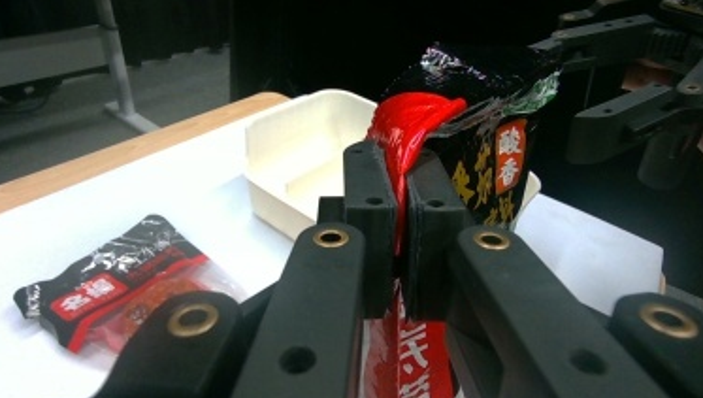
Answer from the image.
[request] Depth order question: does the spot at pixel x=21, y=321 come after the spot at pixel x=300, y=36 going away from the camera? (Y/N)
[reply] N
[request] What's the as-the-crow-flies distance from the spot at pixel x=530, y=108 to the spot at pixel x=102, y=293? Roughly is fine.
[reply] 31 centimeters
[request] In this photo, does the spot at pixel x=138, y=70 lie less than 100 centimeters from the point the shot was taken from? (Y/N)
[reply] N
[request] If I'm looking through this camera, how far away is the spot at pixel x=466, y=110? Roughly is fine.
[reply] 11 centimeters
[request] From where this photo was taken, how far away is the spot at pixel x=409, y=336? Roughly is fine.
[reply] 10 centimeters
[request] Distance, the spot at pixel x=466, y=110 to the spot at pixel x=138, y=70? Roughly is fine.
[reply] 250 centimeters
